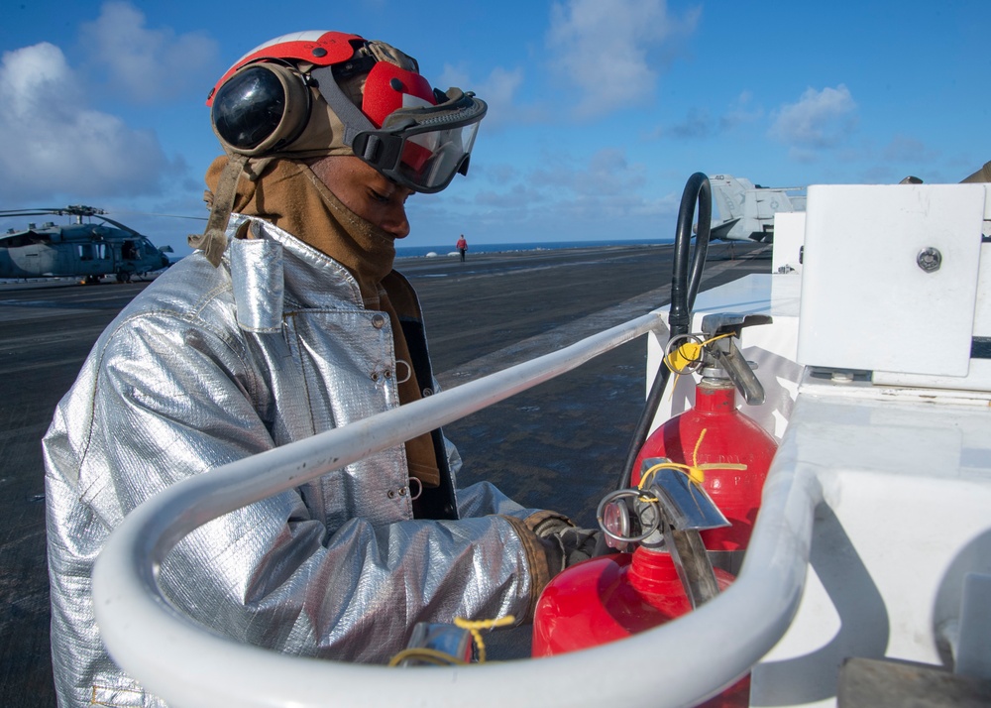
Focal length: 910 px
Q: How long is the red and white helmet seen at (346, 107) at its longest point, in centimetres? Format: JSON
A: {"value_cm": 30.9}
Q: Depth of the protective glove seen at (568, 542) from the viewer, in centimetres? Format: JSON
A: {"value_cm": 102.1}
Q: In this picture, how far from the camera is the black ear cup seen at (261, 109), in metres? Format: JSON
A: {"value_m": 1.011}
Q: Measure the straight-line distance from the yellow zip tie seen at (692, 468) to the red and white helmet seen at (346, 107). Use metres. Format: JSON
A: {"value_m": 0.567}
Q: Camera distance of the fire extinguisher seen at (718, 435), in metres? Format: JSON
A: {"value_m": 0.975}
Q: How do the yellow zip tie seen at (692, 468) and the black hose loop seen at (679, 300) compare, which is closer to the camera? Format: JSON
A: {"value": "yellow zip tie"}
